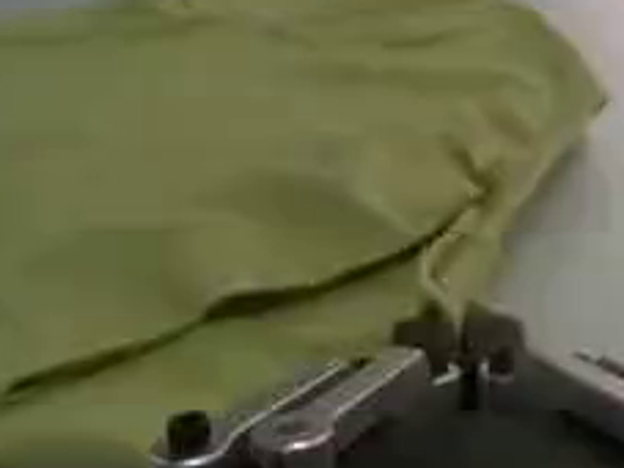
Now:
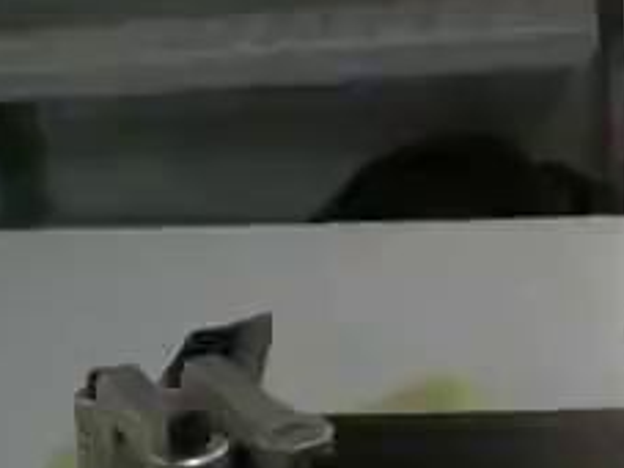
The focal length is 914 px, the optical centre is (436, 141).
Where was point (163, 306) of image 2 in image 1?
out of view
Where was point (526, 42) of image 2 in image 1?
out of view
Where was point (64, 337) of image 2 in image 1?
out of view
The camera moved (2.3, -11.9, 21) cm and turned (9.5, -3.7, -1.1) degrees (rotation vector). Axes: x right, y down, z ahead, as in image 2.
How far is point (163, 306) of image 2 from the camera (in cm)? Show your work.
Match in image 1: out of view, so can't triangulate
Estimated depth ≈ 40.5 cm
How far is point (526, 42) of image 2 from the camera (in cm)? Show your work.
Match in image 1: out of view, so can't triangulate
Estimated depth ≈ 88.7 cm
